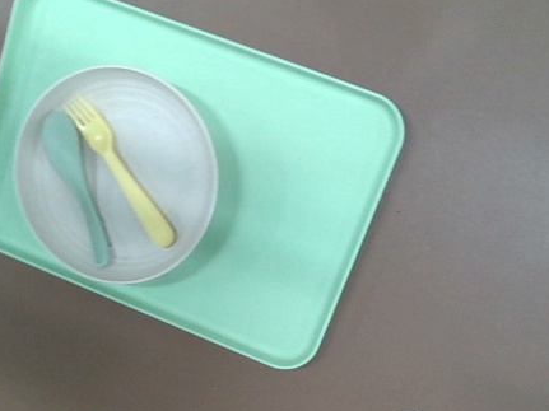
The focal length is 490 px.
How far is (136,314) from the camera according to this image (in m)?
0.492

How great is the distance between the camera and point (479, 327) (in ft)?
1.425

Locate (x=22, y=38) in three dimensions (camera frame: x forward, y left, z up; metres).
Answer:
(0.484, 0.240, 0.158)

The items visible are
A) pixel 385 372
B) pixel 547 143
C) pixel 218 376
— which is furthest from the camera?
pixel 218 376

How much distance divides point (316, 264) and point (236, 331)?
0.339ft

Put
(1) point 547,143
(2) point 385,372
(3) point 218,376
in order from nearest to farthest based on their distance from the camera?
(1) point 547,143 < (2) point 385,372 < (3) point 218,376

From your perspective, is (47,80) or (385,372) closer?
(385,372)

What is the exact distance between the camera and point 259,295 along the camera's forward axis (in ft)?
1.526

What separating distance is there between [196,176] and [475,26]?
274mm

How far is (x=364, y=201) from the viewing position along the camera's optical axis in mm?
443

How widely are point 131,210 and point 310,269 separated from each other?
18.0cm

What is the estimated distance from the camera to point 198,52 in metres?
0.459

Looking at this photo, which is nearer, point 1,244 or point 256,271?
point 256,271

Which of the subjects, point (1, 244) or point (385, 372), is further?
point (1, 244)

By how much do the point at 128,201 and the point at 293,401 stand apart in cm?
25.2

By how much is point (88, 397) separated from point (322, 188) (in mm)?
330

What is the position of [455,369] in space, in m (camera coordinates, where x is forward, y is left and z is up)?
(0.441, -0.167, -0.152)

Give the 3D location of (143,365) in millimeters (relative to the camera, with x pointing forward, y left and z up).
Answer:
(494, 134, -164)

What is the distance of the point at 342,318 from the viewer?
45.6 centimetres

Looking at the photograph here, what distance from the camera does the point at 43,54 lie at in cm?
48.4

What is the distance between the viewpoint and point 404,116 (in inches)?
17.10

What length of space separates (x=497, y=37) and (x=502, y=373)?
0.295m

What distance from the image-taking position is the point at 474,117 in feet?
1.393
